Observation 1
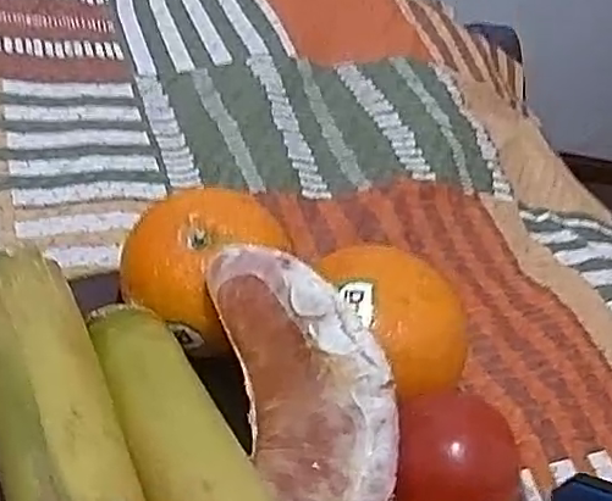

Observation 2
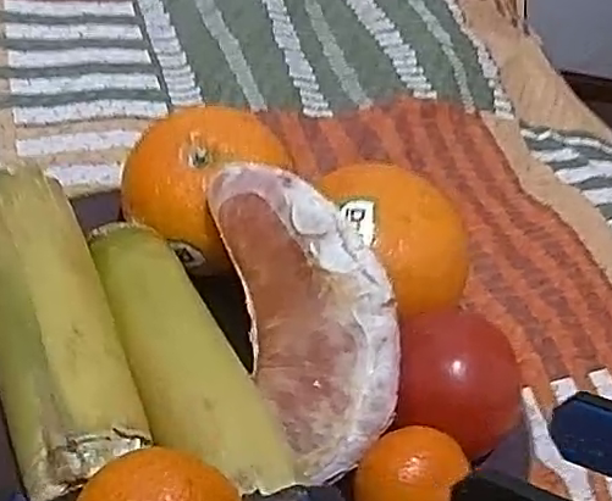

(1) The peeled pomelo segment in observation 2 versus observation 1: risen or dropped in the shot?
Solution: risen
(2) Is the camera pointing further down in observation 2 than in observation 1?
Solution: yes
